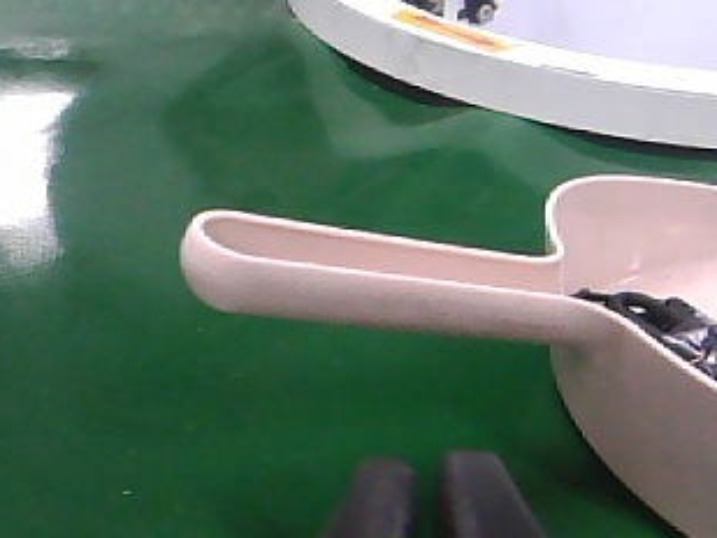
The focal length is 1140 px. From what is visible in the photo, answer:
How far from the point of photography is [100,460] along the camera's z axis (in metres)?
0.367

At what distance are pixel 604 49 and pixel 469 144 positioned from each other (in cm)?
59.2

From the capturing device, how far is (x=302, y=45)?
74.6 cm

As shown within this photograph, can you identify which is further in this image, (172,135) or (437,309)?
(172,135)

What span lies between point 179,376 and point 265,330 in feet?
0.139

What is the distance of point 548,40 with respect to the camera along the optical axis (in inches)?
44.83

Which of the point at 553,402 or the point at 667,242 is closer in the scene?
the point at 553,402

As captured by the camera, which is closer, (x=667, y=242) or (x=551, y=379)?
(x=551, y=379)

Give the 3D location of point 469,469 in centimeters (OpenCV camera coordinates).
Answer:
(1.3, 2.4, 13.8)

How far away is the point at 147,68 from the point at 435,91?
6.82 inches

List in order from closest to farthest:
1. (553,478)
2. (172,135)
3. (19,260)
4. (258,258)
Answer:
(258,258), (553,478), (19,260), (172,135)

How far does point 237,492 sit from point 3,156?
283 millimetres

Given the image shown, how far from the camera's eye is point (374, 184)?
1.852 ft

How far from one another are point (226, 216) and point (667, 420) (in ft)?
0.450

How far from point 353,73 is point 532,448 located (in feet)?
1.235

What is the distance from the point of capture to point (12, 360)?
413 millimetres

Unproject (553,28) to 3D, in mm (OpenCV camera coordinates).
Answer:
(193, -240, 1135)

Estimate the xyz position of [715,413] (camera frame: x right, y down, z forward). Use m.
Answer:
(0.097, 0.040, 0.309)

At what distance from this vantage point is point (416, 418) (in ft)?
1.286

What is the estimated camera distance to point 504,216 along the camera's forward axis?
538 mm

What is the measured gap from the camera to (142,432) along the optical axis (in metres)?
0.380

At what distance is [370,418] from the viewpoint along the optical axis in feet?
1.283

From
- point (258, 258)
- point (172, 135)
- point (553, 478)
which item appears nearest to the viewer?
point (258, 258)
